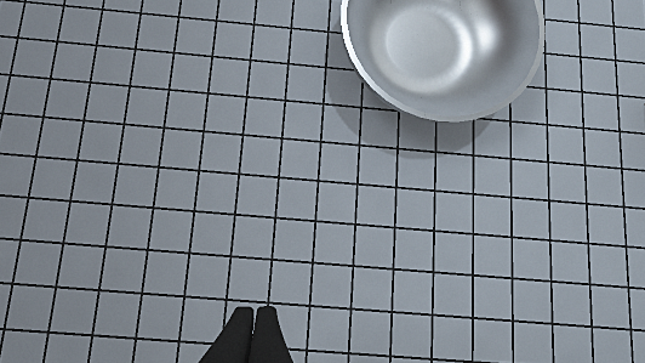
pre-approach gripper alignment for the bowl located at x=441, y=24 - Right: 10.6 centimetres and up: 11.7 centimetres
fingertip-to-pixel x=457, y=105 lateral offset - Right: 10.7 centimetres
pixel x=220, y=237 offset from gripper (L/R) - Left: 2.6 centimetres
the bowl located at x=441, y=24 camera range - 22.2 centimetres
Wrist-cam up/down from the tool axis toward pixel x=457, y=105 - Up
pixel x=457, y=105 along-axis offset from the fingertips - 9.5 centimetres
